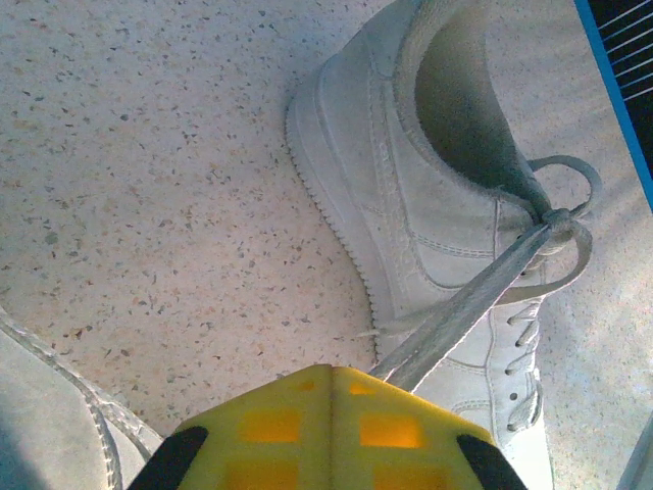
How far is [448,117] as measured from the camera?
0.633ft

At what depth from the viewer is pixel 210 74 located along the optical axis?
0.209 meters

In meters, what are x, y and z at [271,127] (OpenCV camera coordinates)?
(-0.031, -0.066, 0.224)

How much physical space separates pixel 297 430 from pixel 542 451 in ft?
0.598

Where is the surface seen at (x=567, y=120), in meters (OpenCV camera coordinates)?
(0.271, -0.139, 0.442)

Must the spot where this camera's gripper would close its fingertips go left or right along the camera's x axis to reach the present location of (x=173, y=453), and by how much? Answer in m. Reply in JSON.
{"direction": "left", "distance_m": 0.024}

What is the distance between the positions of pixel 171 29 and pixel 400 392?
8.21 inches

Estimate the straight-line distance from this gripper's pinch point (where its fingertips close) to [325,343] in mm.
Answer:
126

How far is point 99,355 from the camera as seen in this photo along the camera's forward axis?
0.520ft

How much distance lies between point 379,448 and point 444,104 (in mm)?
172

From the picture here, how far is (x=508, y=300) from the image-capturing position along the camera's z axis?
171 millimetres

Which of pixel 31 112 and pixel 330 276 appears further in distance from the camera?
pixel 330 276

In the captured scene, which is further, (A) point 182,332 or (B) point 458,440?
(A) point 182,332

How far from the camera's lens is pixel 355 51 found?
175mm

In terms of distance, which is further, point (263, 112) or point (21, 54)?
point (263, 112)

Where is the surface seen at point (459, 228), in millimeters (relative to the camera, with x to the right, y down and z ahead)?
(59, -7, 175)

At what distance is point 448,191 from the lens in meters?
0.167

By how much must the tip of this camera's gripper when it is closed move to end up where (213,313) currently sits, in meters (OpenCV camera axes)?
(-0.054, -0.002, 0.094)

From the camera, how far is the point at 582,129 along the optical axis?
45.9 centimetres

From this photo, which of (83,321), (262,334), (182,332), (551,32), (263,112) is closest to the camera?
(83,321)

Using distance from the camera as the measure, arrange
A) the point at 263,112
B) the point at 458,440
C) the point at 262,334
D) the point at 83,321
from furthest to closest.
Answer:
the point at 263,112 > the point at 262,334 > the point at 83,321 > the point at 458,440

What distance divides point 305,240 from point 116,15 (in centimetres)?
14.3

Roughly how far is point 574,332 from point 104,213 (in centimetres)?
39.1

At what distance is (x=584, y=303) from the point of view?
38.3 cm

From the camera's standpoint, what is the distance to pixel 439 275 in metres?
0.192

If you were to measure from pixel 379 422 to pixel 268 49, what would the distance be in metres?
0.222

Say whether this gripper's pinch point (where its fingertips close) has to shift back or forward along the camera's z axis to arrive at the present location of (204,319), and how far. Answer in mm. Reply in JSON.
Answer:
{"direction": "forward", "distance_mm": 91}
